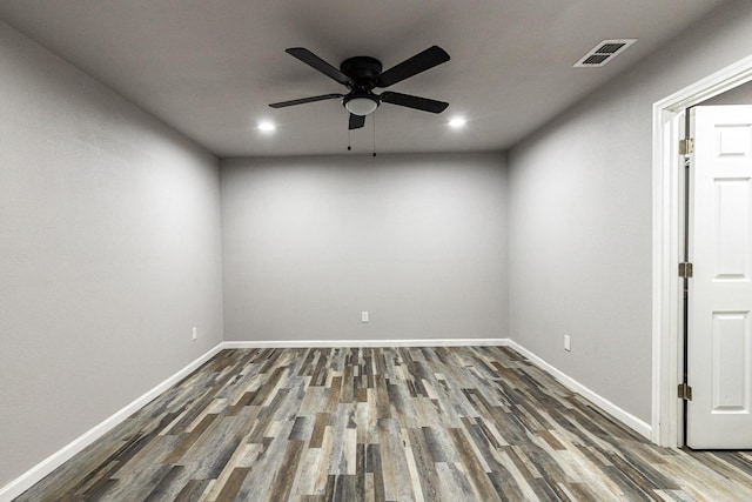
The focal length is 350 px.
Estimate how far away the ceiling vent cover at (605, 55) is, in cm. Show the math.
Edges: (573, 65), (636, 40)
Physical size ~ 44.2 cm
Size in pixels = sqrt((636 - 573)**2 + (65 - 40)**2) = 68 px
Depth = focal length * physical size / size in pixels = 350 * 44.2 / 68 = 227.5 cm
